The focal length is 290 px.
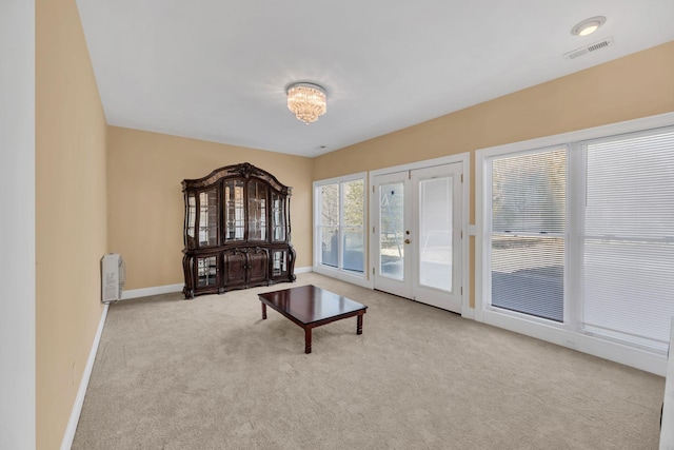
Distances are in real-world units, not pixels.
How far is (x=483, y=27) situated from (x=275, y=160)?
444cm

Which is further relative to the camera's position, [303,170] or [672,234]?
[303,170]

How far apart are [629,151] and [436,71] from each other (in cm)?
180

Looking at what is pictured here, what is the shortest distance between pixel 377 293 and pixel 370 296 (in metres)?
0.25

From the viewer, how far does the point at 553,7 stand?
191 cm

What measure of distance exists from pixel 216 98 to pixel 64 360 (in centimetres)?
277

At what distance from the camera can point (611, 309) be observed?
2.60 meters

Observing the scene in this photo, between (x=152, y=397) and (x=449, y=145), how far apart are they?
3.97 m

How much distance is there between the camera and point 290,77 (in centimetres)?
280

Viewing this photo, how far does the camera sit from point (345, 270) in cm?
565

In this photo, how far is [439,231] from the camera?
3963mm

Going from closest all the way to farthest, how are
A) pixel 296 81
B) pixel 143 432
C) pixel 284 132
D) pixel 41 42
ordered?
pixel 41 42 → pixel 143 432 → pixel 296 81 → pixel 284 132

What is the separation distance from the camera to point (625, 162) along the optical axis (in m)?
2.51

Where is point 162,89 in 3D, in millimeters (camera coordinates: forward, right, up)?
(3047, -1845, 1438)

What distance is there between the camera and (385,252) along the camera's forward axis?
476cm

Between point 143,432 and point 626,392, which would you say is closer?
point 143,432

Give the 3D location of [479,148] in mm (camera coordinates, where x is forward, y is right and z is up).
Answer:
(3461, 1716, 924)

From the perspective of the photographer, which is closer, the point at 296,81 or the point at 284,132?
the point at 296,81

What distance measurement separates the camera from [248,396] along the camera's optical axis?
203 centimetres

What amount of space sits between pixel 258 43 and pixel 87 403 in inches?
113

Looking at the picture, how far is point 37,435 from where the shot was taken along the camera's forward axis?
114 centimetres

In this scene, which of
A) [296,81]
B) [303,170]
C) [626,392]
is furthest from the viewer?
[303,170]

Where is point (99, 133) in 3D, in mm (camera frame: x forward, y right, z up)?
(3252, -2683, 1035)
